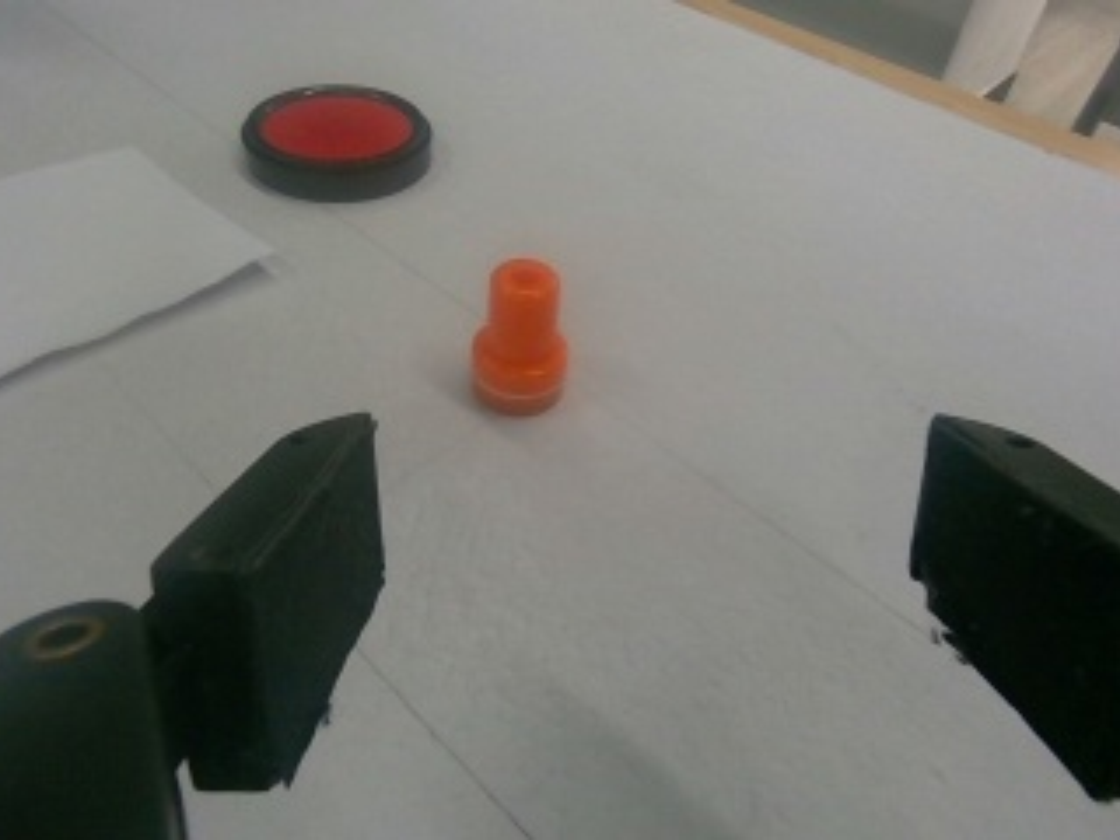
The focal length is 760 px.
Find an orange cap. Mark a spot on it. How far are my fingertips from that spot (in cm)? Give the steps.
Where the fingertips would meet: at (639, 463), depth ≈ 11.2 cm
Orange cap: at (523, 355), depth ≈ 19.7 cm
Forward = object depth - fingertip depth = 19.7 - 11.2 = 8.5 cm
Right of the fingertips ≈ -2.3 cm
Down from the fingertips ≈ -2.3 cm
Total distance = sqrt(forward^2 + right^2 + down^2) = sqrt(8.5^2 + (-2.3)^2 + (-2.3)^2) = 9.1 cm
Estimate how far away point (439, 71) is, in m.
0.36
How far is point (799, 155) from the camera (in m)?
0.34
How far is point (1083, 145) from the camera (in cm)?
43.4
